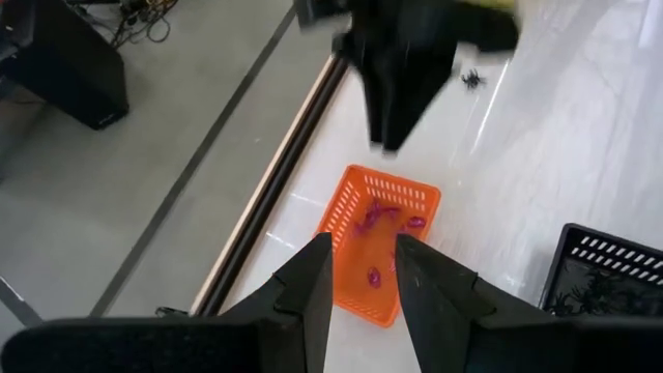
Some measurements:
(1) If this photo were flipped vertically, would the spider seen at column 472, row 79 appear on the left or right side of the gripper?
Solution: Right.
(2) Of the two sideways gaps around the spider seen at column 472, row 79, is the gap to the left border the larger one?
Solution: Yes.
